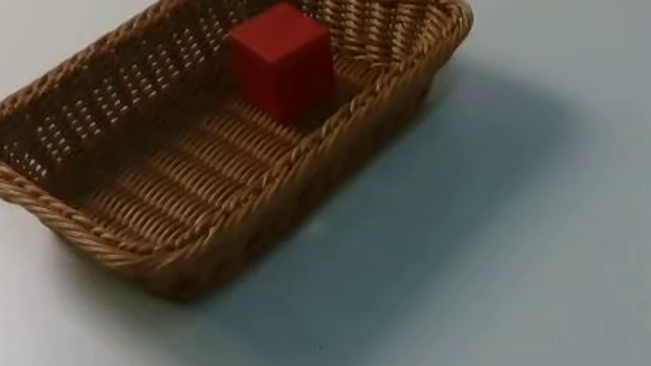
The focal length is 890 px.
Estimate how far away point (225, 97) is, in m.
0.640
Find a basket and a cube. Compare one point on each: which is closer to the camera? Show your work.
Basket: at (85, 227), depth: about 48.7 cm
Cube: at (283, 59), depth: about 58.6 cm
Comparison: 48.7 < 58.6
Answer: basket
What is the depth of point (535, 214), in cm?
54.6
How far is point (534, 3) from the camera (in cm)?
69.6
